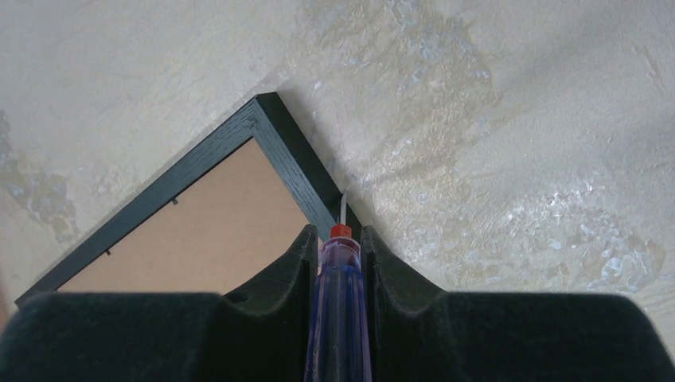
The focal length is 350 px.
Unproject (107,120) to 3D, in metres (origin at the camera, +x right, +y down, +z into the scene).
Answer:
(-0.200, -0.065, 0.290)

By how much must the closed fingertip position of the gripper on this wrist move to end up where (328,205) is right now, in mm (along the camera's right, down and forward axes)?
(-8, -9, 72)

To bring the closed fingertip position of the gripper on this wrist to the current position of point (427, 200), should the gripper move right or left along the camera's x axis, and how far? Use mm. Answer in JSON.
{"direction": "right", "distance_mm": 54}

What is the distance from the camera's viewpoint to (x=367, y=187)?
231mm

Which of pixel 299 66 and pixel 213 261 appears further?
pixel 213 261

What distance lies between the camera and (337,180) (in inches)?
9.30

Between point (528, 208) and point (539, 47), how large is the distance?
8.7 centimetres

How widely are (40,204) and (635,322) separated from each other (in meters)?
0.487

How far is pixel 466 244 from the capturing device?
220 millimetres

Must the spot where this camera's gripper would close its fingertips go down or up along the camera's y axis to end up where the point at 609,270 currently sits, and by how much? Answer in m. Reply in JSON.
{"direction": "down", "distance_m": 0.028}

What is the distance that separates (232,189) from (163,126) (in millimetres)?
80

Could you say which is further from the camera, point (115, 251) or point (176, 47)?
point (115, 251)

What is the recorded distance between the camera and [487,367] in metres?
0.030

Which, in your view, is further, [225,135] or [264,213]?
[264,213]

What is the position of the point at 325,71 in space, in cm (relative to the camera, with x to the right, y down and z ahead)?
(-1.1, -7.8, 21.3)

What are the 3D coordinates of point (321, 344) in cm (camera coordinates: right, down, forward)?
(-0.6, 4.2, 9.7)

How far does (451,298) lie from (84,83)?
35.4 centimetres

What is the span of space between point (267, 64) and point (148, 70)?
0.104m

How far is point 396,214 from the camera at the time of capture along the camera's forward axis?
230 millimetres

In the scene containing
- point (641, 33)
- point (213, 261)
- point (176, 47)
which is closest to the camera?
point (641, 33)

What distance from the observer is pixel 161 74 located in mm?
255

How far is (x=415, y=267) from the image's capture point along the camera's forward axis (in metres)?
0.238

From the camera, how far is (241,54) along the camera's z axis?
228mm

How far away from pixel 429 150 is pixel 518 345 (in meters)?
0.186

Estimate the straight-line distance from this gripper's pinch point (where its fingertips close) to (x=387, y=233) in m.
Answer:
0.093

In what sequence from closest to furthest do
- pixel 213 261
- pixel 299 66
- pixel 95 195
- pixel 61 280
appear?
pixel 299 66, pixel 213 261, pixel 95 195, pixel 61 280

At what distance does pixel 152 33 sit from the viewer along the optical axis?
0.246 meters
